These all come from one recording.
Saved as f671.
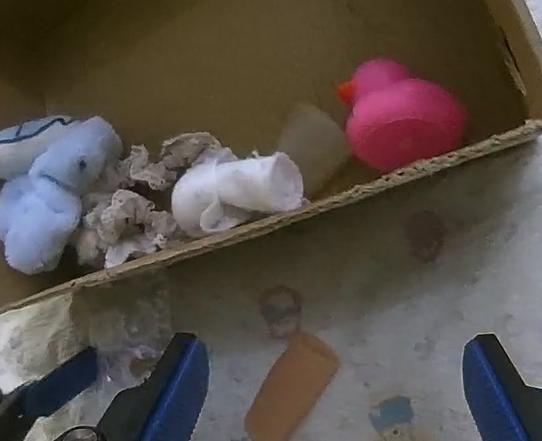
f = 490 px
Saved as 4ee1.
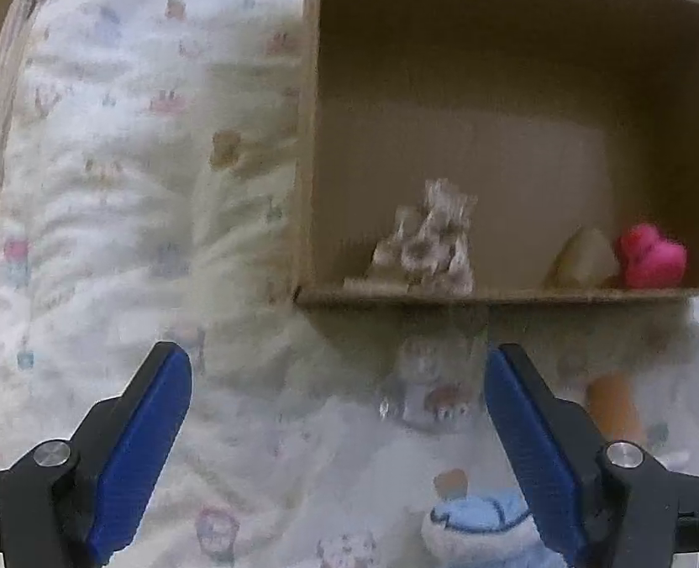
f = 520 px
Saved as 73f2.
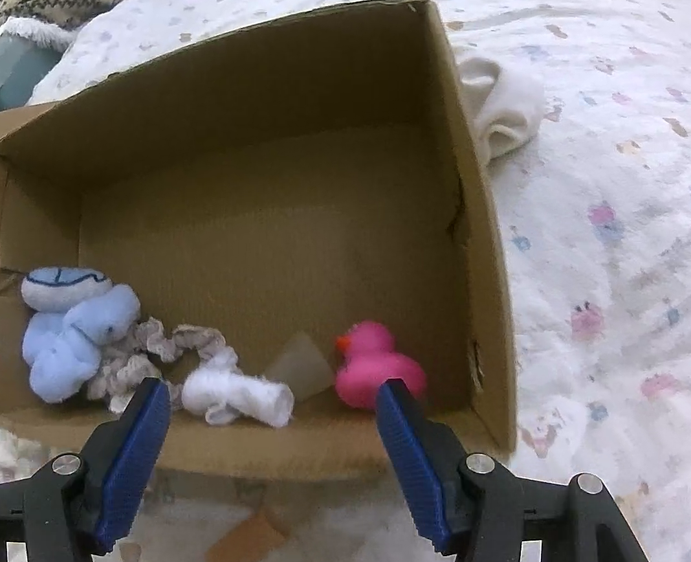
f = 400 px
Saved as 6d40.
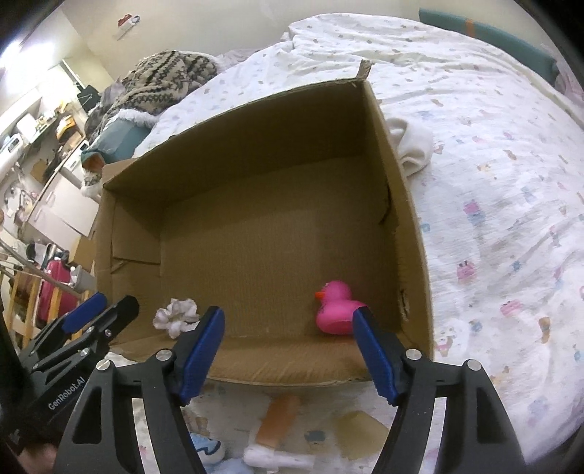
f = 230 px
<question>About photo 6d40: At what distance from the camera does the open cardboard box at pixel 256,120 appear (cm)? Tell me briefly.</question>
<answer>I'd estimate 15.1cm.</answer>
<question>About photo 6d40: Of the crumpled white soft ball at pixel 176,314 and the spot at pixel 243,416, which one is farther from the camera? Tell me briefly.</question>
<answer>The farther one is the crumpled white soft ball at pixel 176,314.</answer>
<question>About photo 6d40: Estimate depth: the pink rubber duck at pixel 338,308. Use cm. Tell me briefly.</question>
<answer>Its depth is about 16.4cm.</answer>
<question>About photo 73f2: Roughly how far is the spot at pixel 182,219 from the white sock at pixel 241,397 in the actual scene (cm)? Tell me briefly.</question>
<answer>The distance is about 13.5cm.</answer>
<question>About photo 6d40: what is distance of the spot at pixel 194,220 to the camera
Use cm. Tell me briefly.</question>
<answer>The depth is 25.7cm.</answer>
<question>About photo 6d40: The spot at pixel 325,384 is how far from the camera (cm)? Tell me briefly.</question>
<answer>I'd estimate 10.2cm.</answer>
